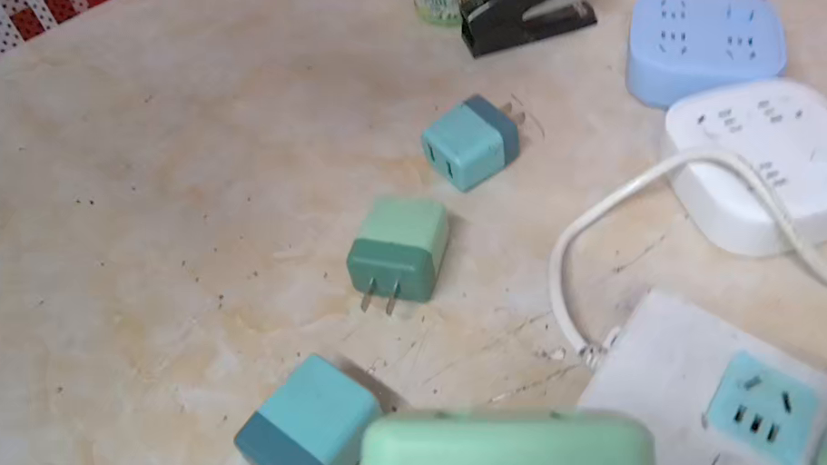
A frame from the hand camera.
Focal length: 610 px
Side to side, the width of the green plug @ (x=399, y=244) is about 0.044 metres.
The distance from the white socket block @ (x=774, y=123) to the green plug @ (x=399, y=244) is 0.217 metres.
